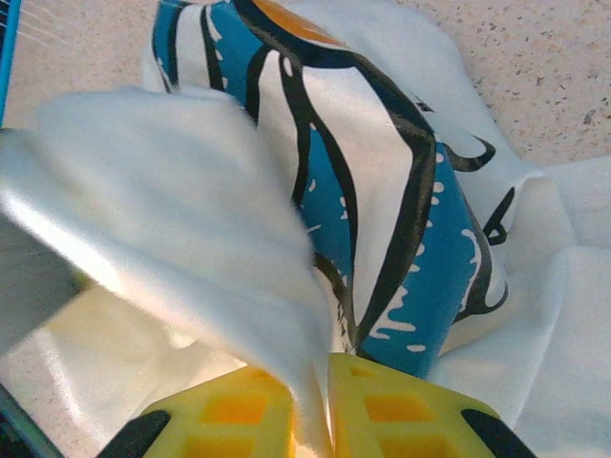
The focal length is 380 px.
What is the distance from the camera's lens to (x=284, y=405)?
0.216 ft

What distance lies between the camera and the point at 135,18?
356 mm

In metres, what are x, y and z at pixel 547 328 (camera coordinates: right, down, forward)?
(0.094, 0.038, 0.145)

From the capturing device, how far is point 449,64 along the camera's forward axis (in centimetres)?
16.4

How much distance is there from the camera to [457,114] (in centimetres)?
15.5

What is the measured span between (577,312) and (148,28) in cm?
38.8

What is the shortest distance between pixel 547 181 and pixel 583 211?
17 millimetres

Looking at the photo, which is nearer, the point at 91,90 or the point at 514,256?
the point at 514,256

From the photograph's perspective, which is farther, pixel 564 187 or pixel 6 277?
pixel 564 187

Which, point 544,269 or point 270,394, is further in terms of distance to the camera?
point 544,269

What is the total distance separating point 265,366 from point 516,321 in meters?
0.12

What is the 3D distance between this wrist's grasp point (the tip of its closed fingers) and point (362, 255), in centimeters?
3.3

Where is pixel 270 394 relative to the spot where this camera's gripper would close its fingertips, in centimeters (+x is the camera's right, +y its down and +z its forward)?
(-0.8, -0.5, -2.4)

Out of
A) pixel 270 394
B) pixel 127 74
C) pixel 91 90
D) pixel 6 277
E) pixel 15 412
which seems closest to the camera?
pixel 270 394

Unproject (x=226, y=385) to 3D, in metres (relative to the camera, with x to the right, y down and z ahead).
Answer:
(-0.016, 0.030, 0.073)

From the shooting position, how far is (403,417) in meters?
0.07

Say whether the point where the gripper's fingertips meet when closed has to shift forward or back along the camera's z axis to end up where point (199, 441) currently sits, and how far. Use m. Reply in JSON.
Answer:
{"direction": "back", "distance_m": 0.035}

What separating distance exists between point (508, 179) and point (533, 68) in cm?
6.6

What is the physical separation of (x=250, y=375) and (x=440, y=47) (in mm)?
160

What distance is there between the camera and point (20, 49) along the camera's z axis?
535 millimetres

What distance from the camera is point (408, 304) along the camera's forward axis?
9.8 centimetres

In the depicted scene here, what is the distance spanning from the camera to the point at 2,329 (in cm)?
10.8

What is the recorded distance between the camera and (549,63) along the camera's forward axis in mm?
157

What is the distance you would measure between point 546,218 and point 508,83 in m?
0.06

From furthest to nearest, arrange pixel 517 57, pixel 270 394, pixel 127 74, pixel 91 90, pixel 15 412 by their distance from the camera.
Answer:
pixel 15 412 > pixel 91 90 > pixel 127 74 > pixel 517 57 > pixel 270 394

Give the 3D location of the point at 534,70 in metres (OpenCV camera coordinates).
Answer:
(0.098, -0.070, 0.160)

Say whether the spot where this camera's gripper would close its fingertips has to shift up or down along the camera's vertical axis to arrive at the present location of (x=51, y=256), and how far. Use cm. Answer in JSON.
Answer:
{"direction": "up", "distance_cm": 2.8}
